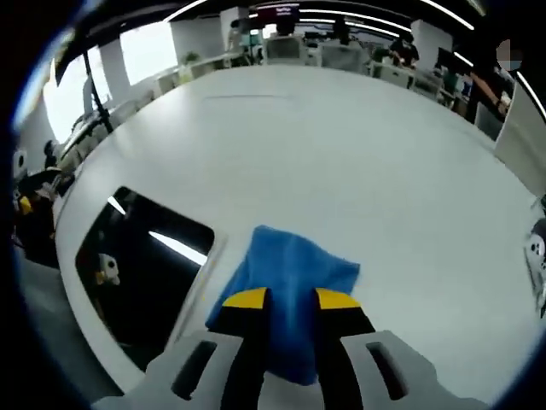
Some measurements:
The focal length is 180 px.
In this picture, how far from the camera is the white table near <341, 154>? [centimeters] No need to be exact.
22 centimeters
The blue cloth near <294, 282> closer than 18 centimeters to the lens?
yep
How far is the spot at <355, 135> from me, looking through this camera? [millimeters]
252 millimeters
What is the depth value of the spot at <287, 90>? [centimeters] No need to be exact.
41 centimeters
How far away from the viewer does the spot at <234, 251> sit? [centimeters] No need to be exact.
14 centimeters
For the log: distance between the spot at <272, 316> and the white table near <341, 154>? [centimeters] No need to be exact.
20 centimeters
